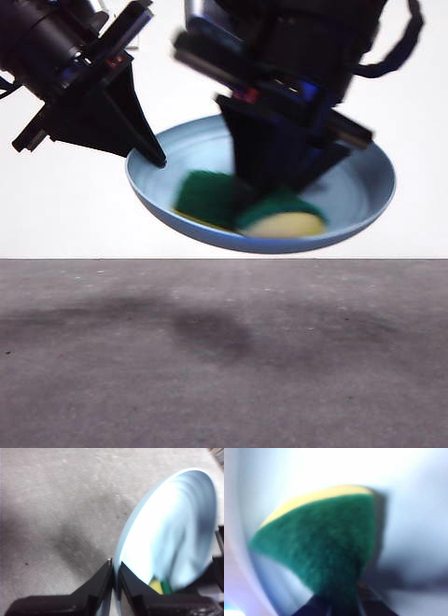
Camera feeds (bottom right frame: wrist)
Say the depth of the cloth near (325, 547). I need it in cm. about 13.7 centimeters
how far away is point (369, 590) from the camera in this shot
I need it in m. about 0.123 meters
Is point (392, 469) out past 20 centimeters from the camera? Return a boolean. false
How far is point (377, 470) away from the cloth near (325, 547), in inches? about 2.1 inches
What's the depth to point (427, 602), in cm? about 16.7 centimeters
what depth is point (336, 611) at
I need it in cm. about 10.2 centimeters
